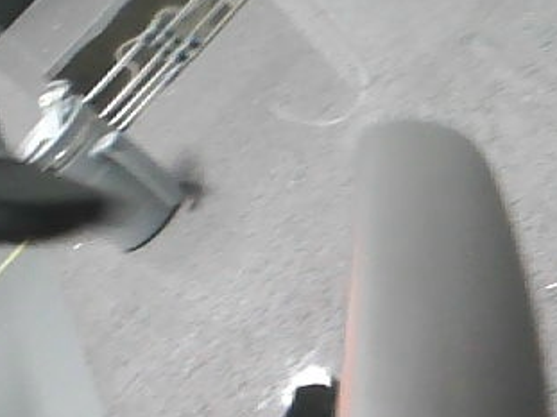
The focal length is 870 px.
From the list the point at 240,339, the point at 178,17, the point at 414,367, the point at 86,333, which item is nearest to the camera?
the point at 414,367

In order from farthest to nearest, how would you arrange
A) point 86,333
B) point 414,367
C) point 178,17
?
point 178,17, point 86,333, point 414,367

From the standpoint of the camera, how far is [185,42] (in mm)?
1154

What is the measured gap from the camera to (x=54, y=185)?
1.099 feet

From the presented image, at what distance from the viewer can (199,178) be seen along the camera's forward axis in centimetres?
83.6

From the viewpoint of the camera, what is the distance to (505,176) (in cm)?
51.9

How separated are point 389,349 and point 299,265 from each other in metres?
0.541

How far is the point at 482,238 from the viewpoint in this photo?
0.083 metres

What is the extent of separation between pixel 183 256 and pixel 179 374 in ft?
0.465

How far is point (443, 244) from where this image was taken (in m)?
0.082

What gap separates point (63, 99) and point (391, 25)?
0.953 ft

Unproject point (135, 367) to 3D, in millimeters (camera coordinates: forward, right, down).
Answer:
(679, -106, 120)

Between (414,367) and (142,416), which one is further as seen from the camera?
(142,416)

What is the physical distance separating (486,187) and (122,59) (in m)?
1.225

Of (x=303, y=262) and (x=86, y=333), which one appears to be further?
(x=86, y=333)

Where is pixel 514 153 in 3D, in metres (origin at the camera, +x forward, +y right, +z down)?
(0.528, 0.145, -0.034)

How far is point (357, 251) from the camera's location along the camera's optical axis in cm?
8.7

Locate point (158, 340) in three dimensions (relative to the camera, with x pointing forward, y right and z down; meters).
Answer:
(0.682, -0.090, 0.100)

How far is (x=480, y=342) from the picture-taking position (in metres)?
0.074

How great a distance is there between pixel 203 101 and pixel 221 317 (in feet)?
1.252

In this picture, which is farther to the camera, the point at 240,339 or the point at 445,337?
the point at 240,339

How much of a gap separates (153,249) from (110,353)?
0.112 meters

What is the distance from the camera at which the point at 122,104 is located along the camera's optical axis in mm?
1145
